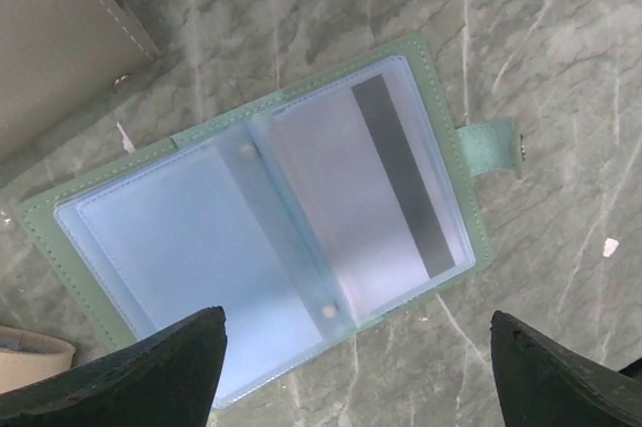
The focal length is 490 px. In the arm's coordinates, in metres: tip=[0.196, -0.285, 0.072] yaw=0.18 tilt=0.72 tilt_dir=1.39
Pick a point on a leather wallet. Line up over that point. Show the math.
Leather wallet: pixel (15, 50)
Going straight down, the gripper lands at: (324, 278)
Error right in the image ≈ -0.094 m
Error up in the image ≈ 0.078 m
Image right, in the arm's axes = (cos(yaw), sin(yaw)) = (cos(0.18), sin(0.18)) = (0.984, 0.179)
Image up, in the arm's axes = (-sin(yaw), cos(yaw)) = (-0.179, 0.984)
Move = error right · image right + error up · image up = -0.094 · (0.984, 0.179) + 0.078 · (-0.179, 0.984) = (-0.106, 0.060) m
Target = tip + move = (0.196, -0.285) + (-0.106, 0.060) = (0.090, -0.225) m
Distance to move = √((-0.106)² + 0.060²) = 0.122 m
Lined up before moving (within 0.02 m)? 0.122 ≥ 0.02, so no
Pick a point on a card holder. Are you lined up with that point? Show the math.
Card holder: pixel (288, 216)
Going straight down, the gripper lands at: (324, 278)
Error right in the image ≈ -0.014 m
Error up in the image ≈ 0.026 m
Image right, in the arm's axes = (cos(yaw), sin(yaw)) = (cos(0.18), sin(0.18)) = (0.984, 0.179)
Image up, in the arm's axes = (-sin(yaw), cos(yaw)) = (-0.179, 0.984)
Move = error right · image right + error up · image up = -0.014 · (0.984, 0.179) + 0.026 · (-0.179, 0.984) = (-0.018, 0.023) m
Target = tip + move = (0.196, -0.285) + (-0.018, 0.023) = (0.178, -0.262) m
Distance to move = √((-0.018)² + 0.023²) = 0.029 m
Lined up (within 0.02 m)? 0.029 ≥ 0.02, so no
